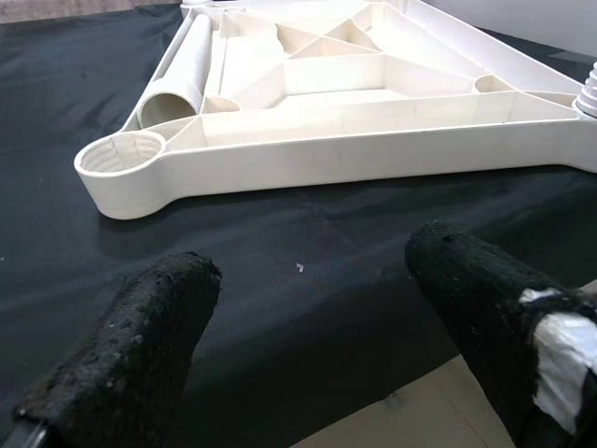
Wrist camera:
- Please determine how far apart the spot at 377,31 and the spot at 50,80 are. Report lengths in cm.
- 41.7 cm
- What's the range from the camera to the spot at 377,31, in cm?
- 52.1 cm
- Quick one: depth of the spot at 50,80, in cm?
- 44.4 cm
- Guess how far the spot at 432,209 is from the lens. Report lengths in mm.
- 232 mm
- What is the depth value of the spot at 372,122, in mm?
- 279 mm
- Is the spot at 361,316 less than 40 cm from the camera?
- yes
